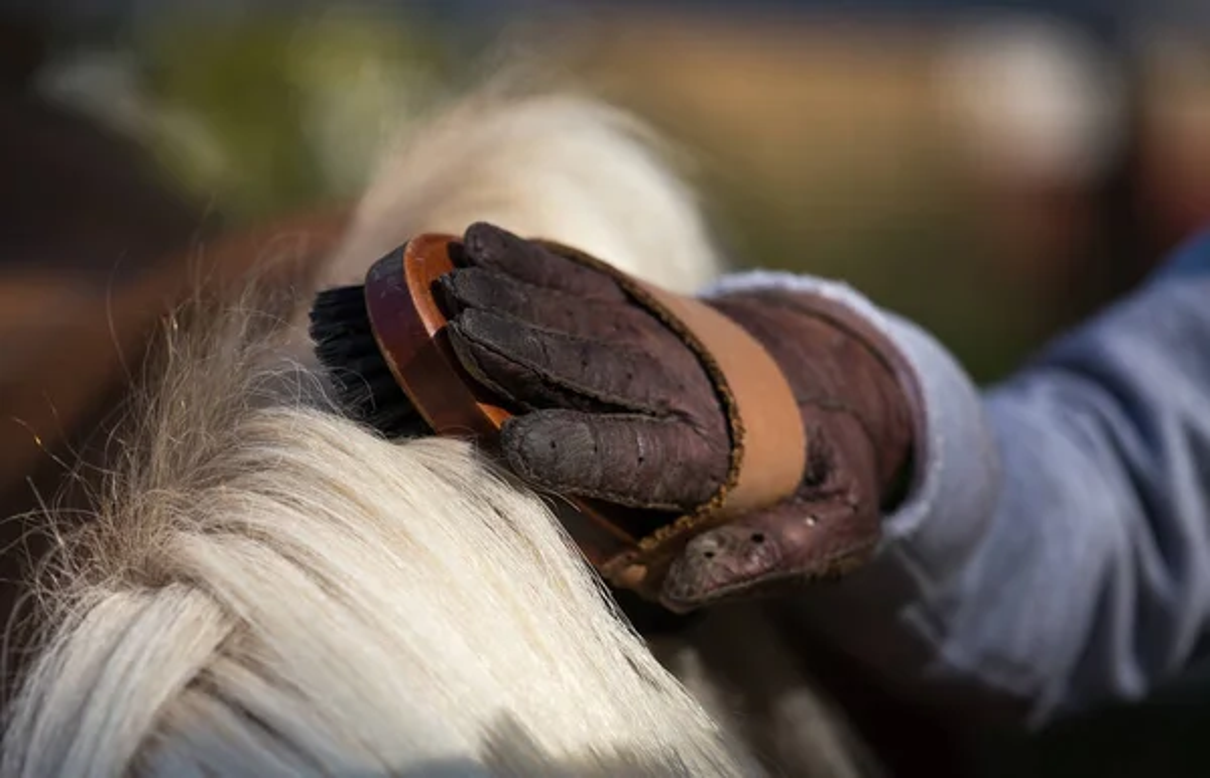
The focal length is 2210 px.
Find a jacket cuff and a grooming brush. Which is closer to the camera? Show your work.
Jacket cuff: pixel (936, 444), depth: about 86.7 cm
Grooming brush: pixel (452, 404), depth: about 70.2 cm
Compare the depths: 70.2 < 86.7
Closer: grooming brush
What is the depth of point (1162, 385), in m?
1.047
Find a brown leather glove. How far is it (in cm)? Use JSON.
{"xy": [672, 410], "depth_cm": 72.6}
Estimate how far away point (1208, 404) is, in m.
1.045
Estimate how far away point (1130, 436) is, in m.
1.040
